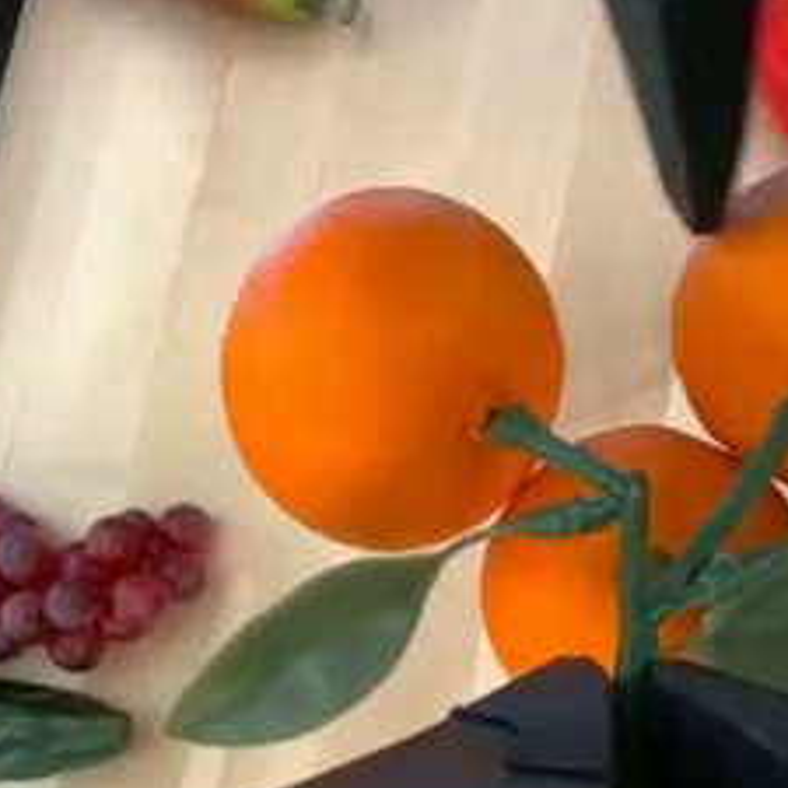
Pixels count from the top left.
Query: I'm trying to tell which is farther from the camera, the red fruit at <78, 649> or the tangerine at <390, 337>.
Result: the red fruit
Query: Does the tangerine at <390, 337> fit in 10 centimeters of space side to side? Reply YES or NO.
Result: YES
